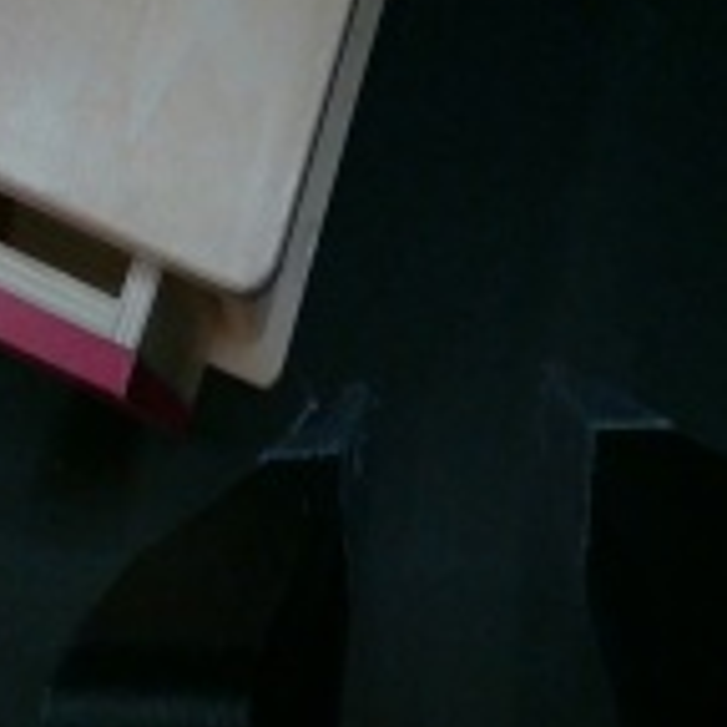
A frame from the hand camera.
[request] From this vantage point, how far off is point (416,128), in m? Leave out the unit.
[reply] 0.250
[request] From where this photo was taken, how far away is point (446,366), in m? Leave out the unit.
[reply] 0.243
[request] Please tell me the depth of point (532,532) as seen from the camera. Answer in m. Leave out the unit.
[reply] 0.239
